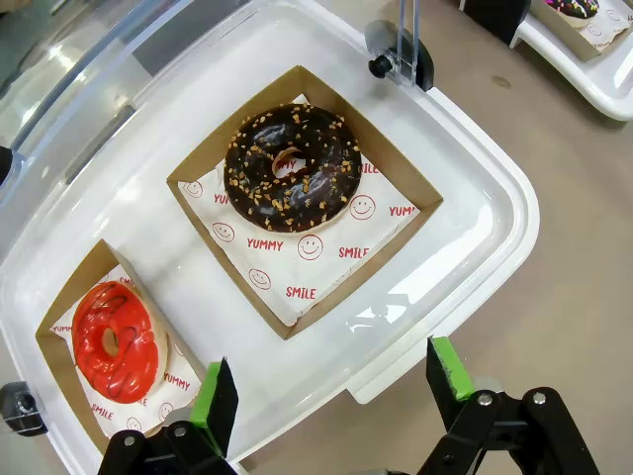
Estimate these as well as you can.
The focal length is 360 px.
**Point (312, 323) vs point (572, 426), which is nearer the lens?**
Point (572, 426)

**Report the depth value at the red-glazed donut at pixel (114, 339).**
23.3 cm

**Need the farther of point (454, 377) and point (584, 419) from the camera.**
Point (584, 419)

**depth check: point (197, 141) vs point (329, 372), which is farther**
Point (197, 141)

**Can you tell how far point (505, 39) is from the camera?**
24.3 cm

